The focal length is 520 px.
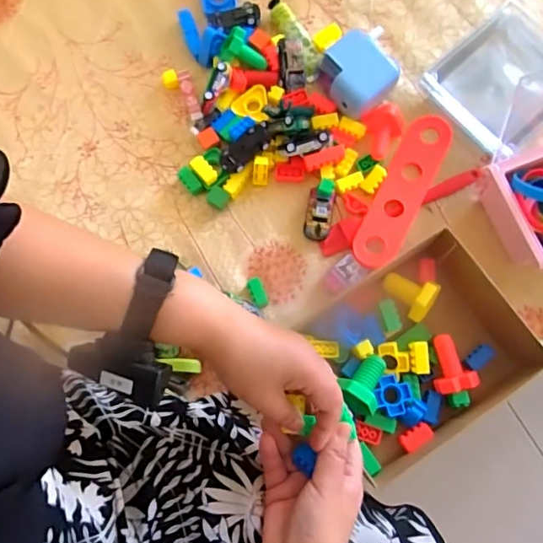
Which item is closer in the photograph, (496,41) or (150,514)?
(150,514)

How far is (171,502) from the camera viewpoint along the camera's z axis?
0.42 metres

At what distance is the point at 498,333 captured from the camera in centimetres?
53.5

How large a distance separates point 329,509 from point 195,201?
1.240 ft

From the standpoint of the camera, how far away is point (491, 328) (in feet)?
1.77

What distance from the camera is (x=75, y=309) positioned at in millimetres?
352

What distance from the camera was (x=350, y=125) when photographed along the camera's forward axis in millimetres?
629

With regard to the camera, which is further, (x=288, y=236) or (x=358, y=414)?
(x=288, y=236)

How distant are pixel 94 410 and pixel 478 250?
451 mm

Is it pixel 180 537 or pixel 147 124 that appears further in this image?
pixel 147 124

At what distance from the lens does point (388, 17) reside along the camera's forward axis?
2.208 feet

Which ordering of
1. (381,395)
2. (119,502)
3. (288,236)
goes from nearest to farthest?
(119,502), (381,395), (288,236)

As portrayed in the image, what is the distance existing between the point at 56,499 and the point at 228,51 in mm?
501

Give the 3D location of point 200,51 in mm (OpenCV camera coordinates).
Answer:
(-87, -268, 632)

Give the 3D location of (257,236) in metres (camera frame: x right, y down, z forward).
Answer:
(-0.017, -0.041, 0.615)

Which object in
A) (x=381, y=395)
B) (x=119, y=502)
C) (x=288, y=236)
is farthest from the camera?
(x=288, y=236)

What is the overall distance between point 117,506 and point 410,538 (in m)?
0.26

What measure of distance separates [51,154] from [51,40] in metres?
0.16

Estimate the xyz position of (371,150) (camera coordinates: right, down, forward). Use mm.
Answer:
(118, -143, 622)

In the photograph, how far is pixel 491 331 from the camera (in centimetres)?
54.1

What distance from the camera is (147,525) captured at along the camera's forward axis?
40.1 centimetres

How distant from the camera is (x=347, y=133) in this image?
62.6 cm

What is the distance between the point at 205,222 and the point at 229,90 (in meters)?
0.16
